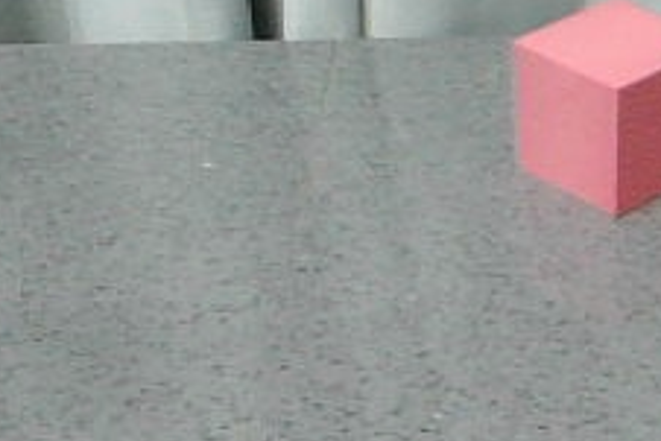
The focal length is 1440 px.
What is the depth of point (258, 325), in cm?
54.5
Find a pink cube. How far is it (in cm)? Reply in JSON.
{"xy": [615, 83], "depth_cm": 56.5}
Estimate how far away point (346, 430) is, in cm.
49.5
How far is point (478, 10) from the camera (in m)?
0.74
